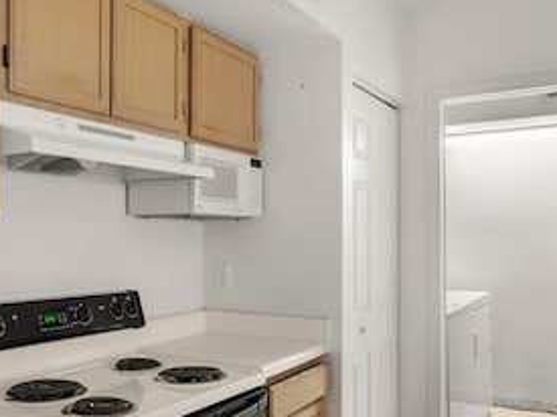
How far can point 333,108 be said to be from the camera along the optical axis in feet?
8.34

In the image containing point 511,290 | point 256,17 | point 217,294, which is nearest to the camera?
point 256,17

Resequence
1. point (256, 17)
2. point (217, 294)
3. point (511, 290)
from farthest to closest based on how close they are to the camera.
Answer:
point (511, 290), point (217, 294), point (256, 17)

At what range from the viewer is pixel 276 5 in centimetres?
217

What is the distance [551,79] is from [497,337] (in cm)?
254

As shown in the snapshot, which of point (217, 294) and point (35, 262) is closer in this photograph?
point (35, 262)

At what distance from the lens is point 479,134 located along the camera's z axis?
4912 mm

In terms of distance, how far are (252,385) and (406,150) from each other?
1768mm

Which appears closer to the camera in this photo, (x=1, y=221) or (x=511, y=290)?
(x=1, y=221)

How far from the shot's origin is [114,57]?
1.89m

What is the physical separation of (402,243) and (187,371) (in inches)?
64.8

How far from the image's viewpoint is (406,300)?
322cm

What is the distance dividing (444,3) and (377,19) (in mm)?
502

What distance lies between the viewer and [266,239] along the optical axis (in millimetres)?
2651

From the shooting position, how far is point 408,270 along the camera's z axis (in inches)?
127

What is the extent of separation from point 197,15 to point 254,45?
379 millimetres

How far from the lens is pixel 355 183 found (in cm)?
272

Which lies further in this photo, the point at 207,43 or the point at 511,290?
the point at 511,290

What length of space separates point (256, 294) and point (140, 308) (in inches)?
22.0

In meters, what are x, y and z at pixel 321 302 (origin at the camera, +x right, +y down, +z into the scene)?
(0.17, 0.39, 2.53)

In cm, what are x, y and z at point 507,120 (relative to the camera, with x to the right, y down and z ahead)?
(155, -59, 433)

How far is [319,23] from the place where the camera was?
2.37 m

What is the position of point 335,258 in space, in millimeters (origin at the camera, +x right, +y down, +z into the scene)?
(224, 205, 2500)
